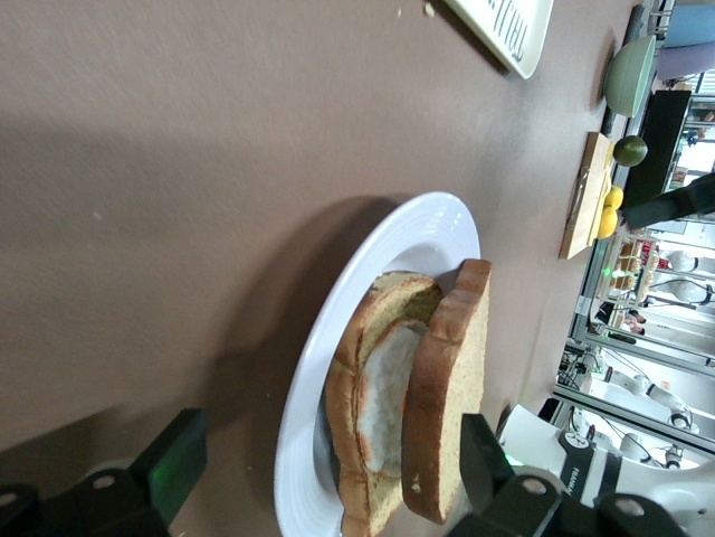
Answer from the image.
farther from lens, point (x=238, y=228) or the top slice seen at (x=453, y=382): top slice seen at (x=453, y=382)
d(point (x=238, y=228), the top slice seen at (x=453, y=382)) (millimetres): 125
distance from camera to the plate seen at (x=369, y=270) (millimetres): 204
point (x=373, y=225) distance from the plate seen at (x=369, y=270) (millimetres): 56
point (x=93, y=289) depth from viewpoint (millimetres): 130
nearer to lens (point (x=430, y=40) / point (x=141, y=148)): point (x=141, y=148)
